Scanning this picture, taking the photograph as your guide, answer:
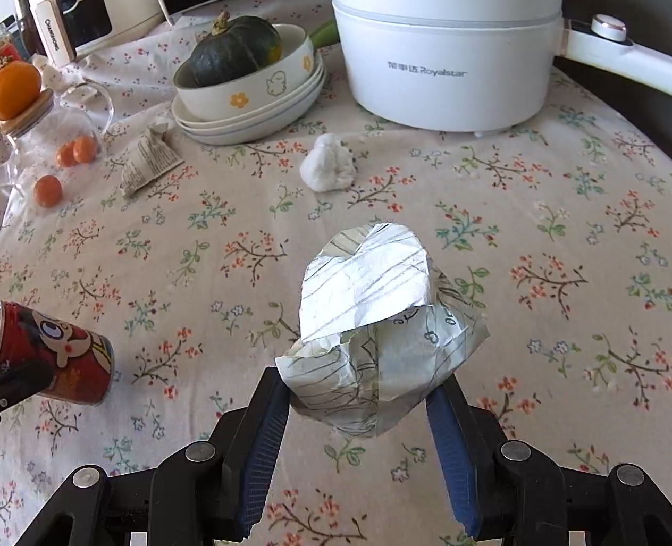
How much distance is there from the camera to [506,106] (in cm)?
29.5

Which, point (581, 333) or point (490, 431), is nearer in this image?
point (490, 431)

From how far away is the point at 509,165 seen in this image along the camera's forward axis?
0.300 meters

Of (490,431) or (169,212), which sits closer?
(490,431)

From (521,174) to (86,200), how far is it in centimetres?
46.2

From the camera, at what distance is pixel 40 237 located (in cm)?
36.5

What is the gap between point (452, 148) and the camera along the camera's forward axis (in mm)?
320

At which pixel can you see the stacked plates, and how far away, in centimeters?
(252, 124), 34.2 centimeters

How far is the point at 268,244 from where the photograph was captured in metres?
0.294

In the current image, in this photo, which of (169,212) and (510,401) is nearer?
(510,401)

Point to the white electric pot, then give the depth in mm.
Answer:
[443, 55], 259 mm

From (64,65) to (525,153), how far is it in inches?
24.27

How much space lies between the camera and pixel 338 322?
100 mm

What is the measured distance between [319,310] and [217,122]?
29.8 centimetres

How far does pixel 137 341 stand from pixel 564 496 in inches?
11.10

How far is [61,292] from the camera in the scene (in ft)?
1.002

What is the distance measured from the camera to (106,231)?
34.2 cm

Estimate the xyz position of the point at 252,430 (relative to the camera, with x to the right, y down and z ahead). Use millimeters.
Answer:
(-21, 39, 88)

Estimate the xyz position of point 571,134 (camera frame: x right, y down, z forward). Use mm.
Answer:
(233, -139, 313)
